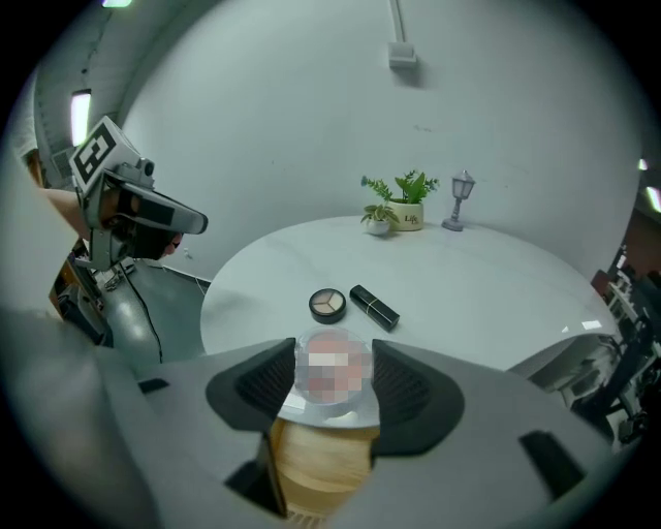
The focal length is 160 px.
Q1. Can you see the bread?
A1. No

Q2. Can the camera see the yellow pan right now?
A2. No

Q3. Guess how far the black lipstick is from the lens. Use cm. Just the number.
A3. 19.0

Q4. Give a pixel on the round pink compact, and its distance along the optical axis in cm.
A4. [333, 364], 9.5 cm

